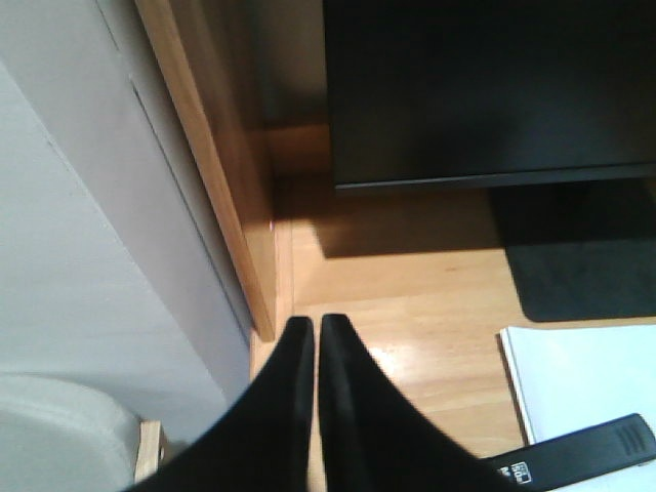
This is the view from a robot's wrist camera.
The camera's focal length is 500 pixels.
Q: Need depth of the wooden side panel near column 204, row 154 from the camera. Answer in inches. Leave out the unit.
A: 11
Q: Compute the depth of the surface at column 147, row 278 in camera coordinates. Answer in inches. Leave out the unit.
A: 15
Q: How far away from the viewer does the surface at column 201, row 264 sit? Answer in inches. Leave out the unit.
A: 21
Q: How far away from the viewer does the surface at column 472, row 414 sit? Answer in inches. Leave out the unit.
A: 17
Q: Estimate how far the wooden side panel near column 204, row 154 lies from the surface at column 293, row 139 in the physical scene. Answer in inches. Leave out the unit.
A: 12
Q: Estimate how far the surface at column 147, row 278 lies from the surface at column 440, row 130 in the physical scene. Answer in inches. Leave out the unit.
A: 10
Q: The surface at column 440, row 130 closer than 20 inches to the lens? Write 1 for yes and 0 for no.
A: 1
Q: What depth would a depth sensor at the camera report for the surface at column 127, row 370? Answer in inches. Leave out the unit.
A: 21
